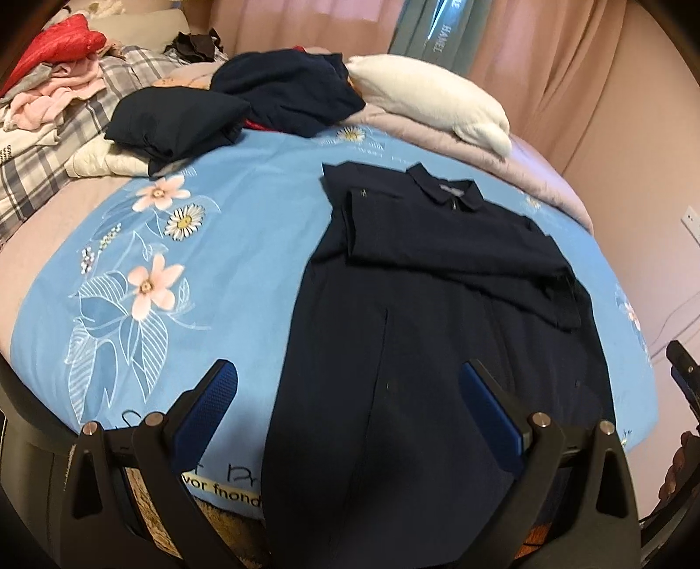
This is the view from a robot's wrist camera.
the spot at pixel (239, 379)–the spot at pixel (209, 247) distance (m):
0.17
distance the spot at pixel (271, 126) to the spot at pixel (463, 407) (m):
0.65
the spot at pixel (209, 247) depth estimate (m):
0.29
d(the spot at pixel (384, 324), the spot at pixel (354, 517)) (m):
0.19
